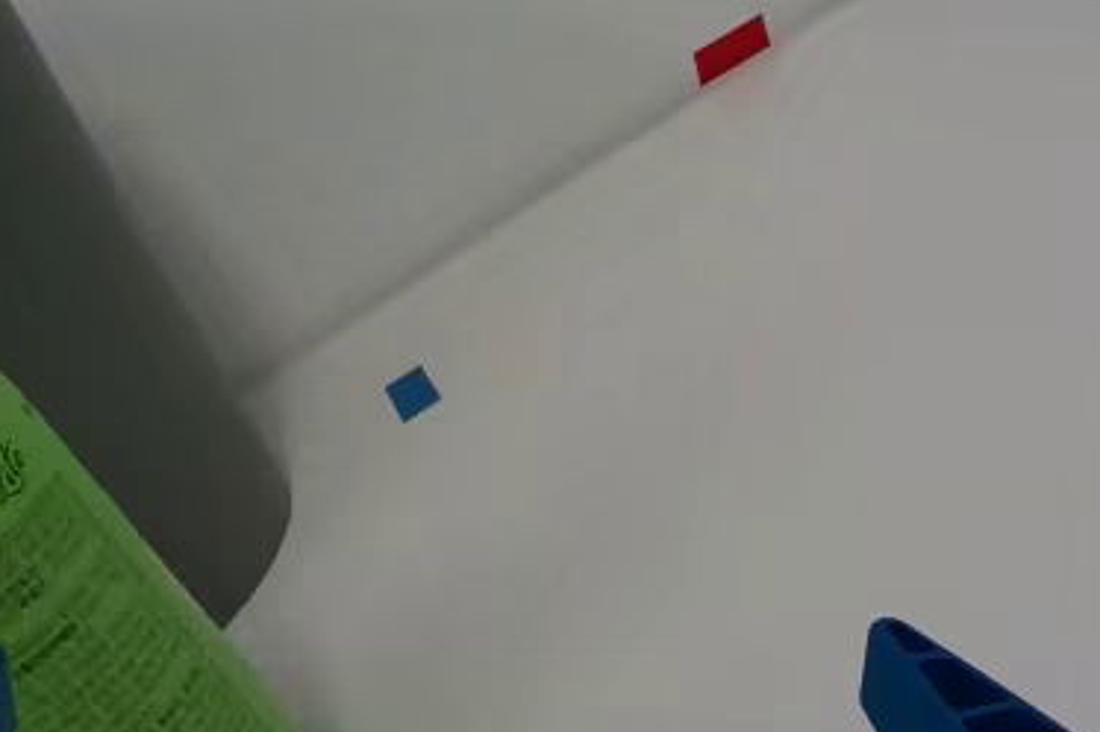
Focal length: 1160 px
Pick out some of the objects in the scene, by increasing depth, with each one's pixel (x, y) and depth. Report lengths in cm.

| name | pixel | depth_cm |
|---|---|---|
| blue square | [413, 392] | 49.5 |
| red object | [719, 57] | 60.2 |

